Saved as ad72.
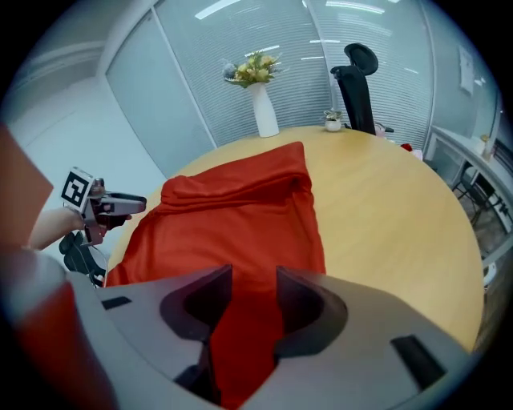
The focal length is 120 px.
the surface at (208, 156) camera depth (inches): 22.7
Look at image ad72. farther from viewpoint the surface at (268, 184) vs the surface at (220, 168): surface at (220, 168)
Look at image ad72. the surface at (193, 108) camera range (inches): 33.6
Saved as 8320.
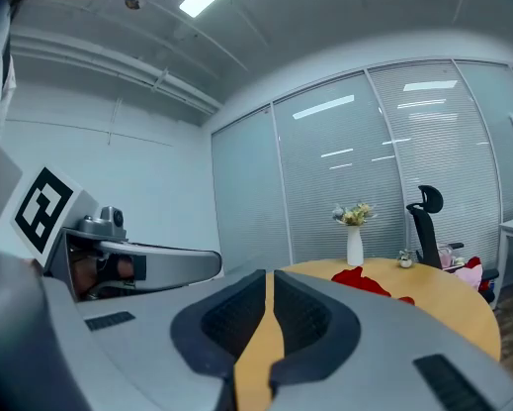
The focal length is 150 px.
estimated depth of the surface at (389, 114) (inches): 34.7
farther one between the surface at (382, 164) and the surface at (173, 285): surface at (382, 164)
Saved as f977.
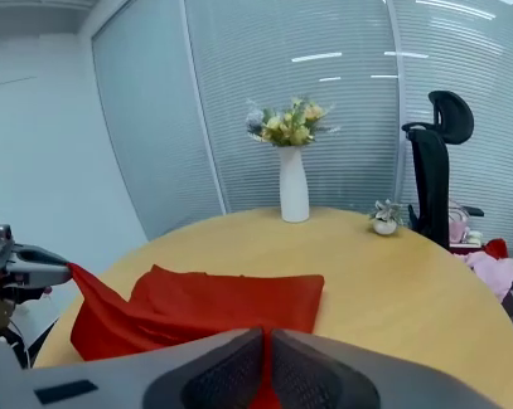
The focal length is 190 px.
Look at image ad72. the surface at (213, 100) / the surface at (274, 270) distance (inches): 48.4
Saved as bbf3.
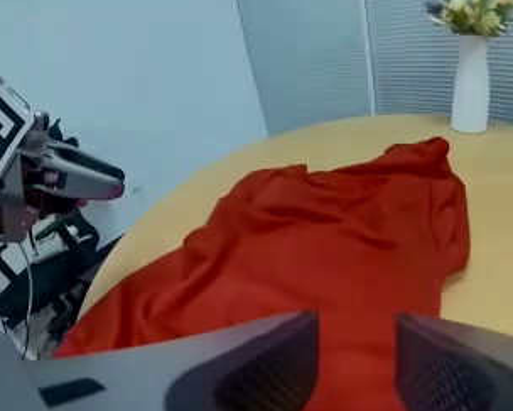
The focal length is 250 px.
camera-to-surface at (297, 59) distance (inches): 57.4
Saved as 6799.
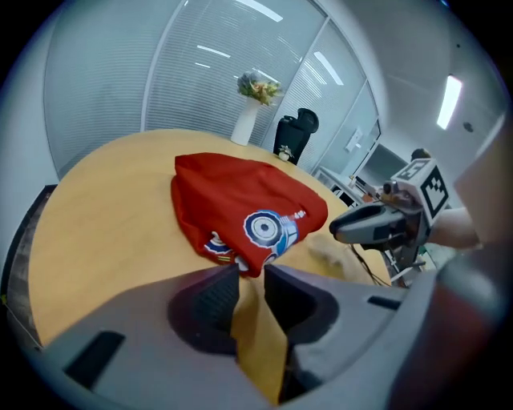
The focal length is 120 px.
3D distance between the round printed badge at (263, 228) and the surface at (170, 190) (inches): 6.2
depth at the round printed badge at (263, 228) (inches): 4.9
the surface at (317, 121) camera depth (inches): 29.3
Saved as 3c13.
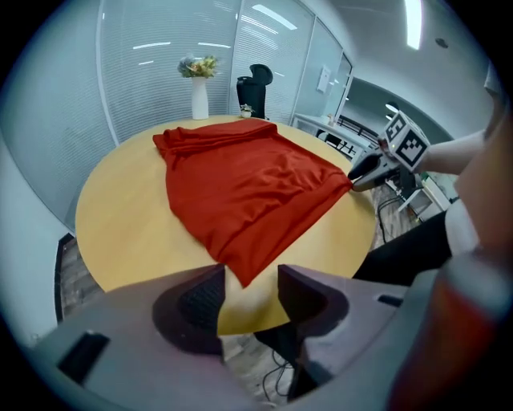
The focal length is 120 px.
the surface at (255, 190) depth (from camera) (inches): 7.5
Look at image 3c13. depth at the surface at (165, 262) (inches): 4.3
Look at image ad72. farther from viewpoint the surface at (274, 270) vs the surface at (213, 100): surface at (213, 100)
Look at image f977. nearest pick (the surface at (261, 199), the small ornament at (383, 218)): small ornament at (383, 218)
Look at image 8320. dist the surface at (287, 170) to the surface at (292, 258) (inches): 35.9
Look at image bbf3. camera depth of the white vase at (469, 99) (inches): 16.1
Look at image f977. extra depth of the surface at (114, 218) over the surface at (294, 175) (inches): 39.5
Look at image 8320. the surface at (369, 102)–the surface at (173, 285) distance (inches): 68.0
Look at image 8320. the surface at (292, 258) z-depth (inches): 58.6
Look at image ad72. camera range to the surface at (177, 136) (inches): 42.4
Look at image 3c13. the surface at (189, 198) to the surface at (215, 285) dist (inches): 5.1
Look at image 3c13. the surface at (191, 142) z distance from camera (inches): 10.3
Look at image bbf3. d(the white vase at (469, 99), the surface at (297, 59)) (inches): 49.8
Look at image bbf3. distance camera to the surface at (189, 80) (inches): 69.9
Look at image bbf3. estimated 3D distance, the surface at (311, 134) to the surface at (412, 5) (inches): 31.1
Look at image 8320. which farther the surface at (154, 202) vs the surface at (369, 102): surface at (154, 202)
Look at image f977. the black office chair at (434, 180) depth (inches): 16.6
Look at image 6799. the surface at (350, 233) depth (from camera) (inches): 5.5
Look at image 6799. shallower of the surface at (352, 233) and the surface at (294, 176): surface at (352, 233)
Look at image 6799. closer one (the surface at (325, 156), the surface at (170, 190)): surface at (170, 190)
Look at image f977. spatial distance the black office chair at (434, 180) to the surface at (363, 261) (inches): 13.5
